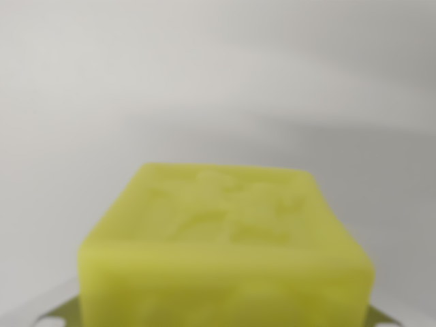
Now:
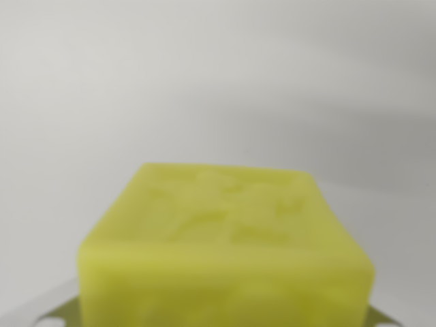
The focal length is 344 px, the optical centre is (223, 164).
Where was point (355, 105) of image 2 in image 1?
[400, 120]
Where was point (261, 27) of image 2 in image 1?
[275, 14]
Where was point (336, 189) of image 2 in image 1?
[371, 228]
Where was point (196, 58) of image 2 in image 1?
[185, 56]
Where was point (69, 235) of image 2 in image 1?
[22, 286]
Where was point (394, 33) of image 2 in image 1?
out of view
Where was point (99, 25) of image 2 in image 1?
[52, 11]
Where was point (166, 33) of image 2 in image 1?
[144, 21]
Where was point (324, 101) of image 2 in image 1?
[358, 115]
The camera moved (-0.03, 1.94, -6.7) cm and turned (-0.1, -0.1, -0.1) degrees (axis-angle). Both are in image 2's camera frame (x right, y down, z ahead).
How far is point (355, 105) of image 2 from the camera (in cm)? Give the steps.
In image 1: (400, 120)
Lens distortion: small
Corrected for the turn = (400, 120) rotated by (0.1, 0.1, 0.1) degrees = (401, 120)
Parallax in x = 401 - 355 = 46 px
Pixels from centre = 401 - 223 = 178 px
Depth = (focal length * move right - pixels from centre * move ahead) / parallax = (344 * (-0.03) - 178 * (-6.7)) / 46 = (-10.32 - (-1192.6)) / 46 = 1182.28 / 46 = 25.7 cm
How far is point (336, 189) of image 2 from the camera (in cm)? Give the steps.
In image 1: (371, 228)
Lens distortion: small
Corrected for the turn = (371, 228) rotated by (0.1, 0.1, 0.1) degrees = (372, 228)
Parallax in y = 228 - 189 = 39 px
Pixels from centre = 228 - 164 = 64 px
Depth = (focal length * move down - pixels from centre * move ahead) / parallax = (344 * 1.94 - 64 * (-6.7)) / 39 = (667.36 - (-428.8)) / 39 = 1096.16 / 39 = 28.1 cm
